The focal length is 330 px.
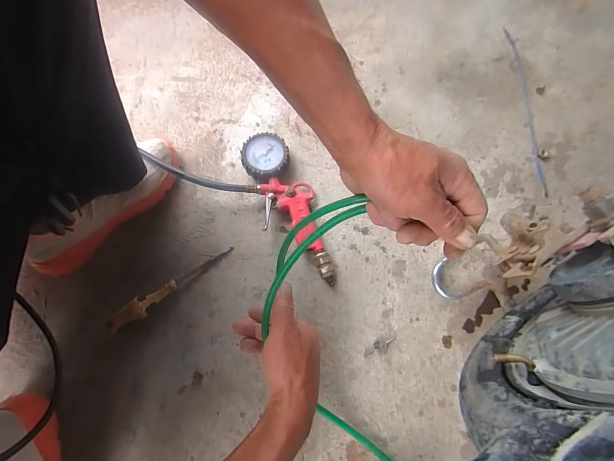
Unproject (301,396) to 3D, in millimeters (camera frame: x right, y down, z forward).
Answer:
(-5, 156, 306)

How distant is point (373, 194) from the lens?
26.7cm

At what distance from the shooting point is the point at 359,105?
0.799 feet

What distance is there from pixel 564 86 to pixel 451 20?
0.220 metres

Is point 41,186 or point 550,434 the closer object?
point 550,434

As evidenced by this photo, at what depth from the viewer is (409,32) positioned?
568 mm

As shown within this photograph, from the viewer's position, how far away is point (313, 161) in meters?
0.515

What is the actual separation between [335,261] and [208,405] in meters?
0.265

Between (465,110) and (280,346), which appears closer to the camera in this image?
(280,346)

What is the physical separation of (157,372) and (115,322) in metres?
0.094

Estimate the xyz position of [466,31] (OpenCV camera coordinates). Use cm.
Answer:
(27.6, -34.5, 56.7)

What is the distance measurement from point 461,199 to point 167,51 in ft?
2.076

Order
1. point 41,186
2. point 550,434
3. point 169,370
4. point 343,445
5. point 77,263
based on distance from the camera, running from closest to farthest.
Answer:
point 550,434
point 41,186
point 343,445
point 169,370
point 77,263

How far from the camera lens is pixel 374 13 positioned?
1.940 ft

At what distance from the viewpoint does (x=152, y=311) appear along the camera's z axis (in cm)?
49.4

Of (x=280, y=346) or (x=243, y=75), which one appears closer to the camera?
(x=280, y=346)

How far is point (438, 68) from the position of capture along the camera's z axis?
552mm

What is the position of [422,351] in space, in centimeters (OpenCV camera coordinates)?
(15.8, 16.5, 44.5)

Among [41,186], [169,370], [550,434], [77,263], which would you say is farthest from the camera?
[77,263]

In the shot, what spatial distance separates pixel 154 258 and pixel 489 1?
737 mm

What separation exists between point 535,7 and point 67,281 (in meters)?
0.929

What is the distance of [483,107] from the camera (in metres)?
0.531

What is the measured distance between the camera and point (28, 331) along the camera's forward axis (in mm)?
521
